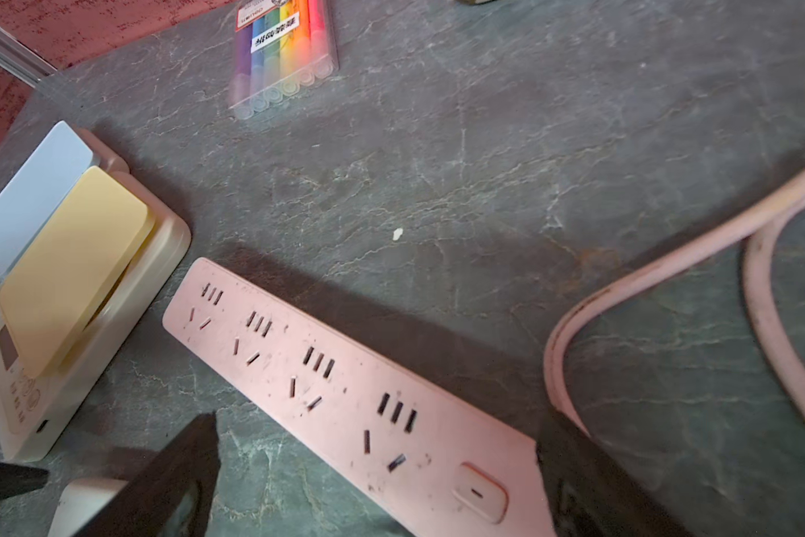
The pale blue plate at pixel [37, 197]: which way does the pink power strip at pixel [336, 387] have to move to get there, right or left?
left
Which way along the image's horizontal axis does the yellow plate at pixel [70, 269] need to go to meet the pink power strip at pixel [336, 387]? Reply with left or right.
right
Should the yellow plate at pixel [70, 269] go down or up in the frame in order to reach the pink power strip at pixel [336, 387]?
down
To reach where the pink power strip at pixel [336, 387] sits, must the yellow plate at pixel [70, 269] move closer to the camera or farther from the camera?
closer
